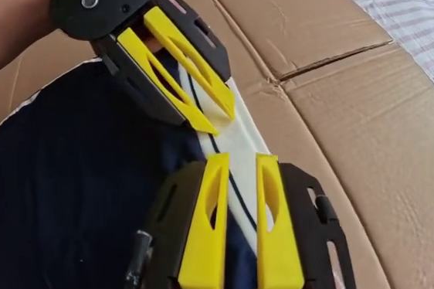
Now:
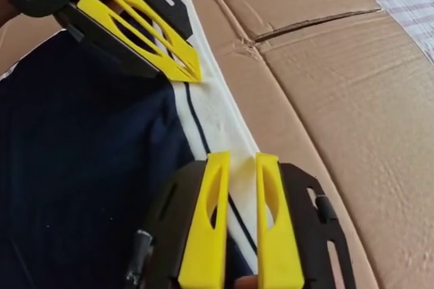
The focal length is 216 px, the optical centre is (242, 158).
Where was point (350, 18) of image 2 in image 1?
[365, 53]
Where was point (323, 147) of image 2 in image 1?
[346, 181]
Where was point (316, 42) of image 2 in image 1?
[336, 79]
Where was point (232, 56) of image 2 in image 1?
[260, 95]
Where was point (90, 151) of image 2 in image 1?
[126, 185]
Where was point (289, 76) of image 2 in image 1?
[314, 114]
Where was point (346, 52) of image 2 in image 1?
[363, 88]
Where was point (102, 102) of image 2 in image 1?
[137, 138]
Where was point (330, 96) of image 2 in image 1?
[351, 133]
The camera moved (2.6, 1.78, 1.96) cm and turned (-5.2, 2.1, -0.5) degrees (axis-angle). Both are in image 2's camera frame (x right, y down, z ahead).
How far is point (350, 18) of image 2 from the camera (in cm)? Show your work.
In image 1: (365, 53)
Lens distortion: too large to triangulate
Depth by eye: about 26.4 cm
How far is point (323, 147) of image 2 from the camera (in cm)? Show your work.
In image 1: (346, 181)
Lens distortion: too large to triangulate
Depth by eye: about 21.3 cm
